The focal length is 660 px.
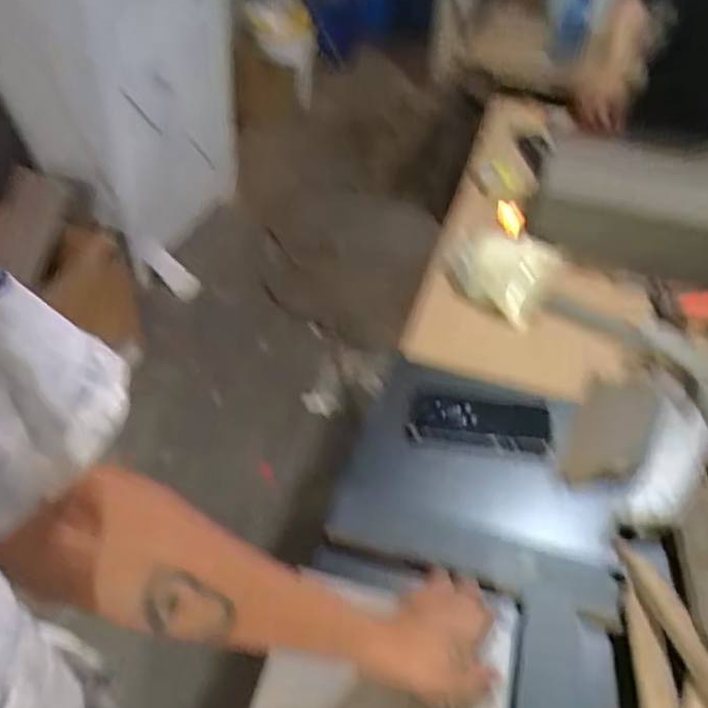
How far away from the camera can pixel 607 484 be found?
69.8 cm

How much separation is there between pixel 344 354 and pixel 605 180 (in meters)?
1.046

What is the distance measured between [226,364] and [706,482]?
1.497m

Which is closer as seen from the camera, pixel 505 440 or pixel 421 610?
pixel 421 610

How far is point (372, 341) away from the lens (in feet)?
6.195

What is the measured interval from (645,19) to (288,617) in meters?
1.493

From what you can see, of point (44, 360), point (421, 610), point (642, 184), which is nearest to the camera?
point (44, 360)

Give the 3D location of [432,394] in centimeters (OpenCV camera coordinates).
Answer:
(9.5, 4.9, 79.3)

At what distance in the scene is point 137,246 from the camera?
210.9 centimetres

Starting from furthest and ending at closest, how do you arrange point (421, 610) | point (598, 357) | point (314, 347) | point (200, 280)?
point (200, 280) → point (314, 347) → point (598, 357) → point (421, 610)

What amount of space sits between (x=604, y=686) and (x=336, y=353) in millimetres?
1422

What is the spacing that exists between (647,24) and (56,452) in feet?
5.013

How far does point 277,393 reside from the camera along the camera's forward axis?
193.9 cm

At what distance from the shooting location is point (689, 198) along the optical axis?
988mm

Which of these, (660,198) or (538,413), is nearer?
(538,413)

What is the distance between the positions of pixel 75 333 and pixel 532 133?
1026 mm

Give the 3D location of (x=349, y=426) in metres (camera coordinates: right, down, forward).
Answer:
(-0.013, 0.203, 1.847)

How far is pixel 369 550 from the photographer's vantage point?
25.06 inches

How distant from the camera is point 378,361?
1.880 m

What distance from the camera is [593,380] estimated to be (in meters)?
0.892

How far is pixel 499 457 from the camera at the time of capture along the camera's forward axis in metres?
0.732

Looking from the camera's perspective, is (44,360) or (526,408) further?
(526,408)

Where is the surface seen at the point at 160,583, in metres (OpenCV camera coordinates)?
(-0.117, 0.139, 0.401)
